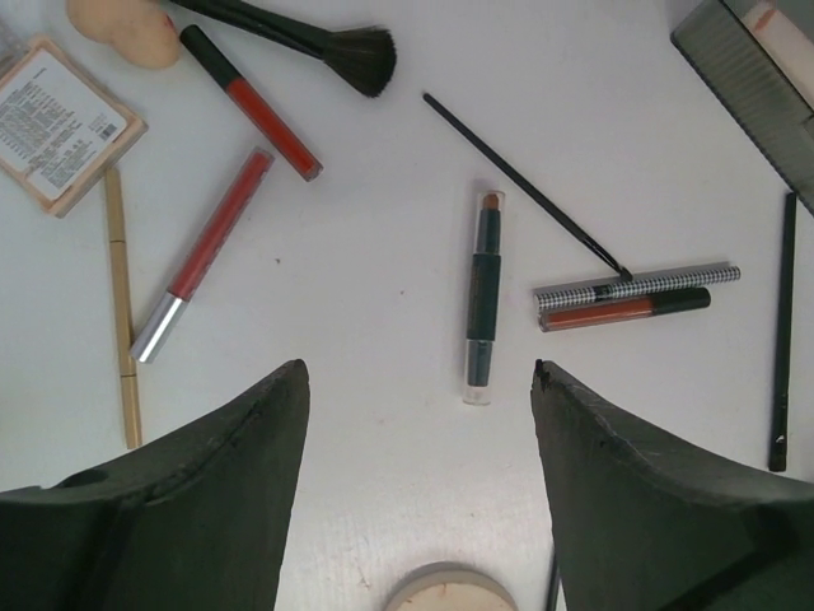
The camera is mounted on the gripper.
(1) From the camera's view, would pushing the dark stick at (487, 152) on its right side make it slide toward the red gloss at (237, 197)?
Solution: yes
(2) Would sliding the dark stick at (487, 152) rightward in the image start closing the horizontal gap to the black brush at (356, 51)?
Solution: no
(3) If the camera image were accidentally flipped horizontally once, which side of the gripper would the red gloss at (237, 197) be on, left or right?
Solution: right
